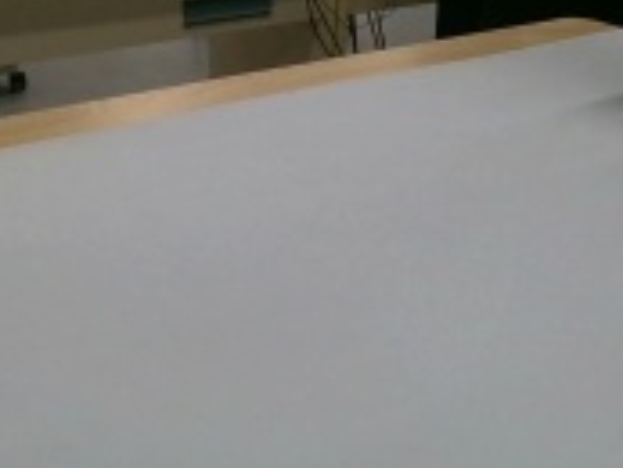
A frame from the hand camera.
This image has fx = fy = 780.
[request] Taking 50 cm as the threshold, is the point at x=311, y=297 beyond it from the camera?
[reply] Nope.
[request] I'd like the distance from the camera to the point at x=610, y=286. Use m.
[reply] About 0.318 m.
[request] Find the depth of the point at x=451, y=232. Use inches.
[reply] About 13.7 in.
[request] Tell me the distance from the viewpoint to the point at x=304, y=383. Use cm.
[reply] About 25.6 cm.
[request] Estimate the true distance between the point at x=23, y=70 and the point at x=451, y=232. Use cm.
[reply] About 206.5 cm.
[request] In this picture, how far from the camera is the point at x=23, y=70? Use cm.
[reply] About 215.5 cm.
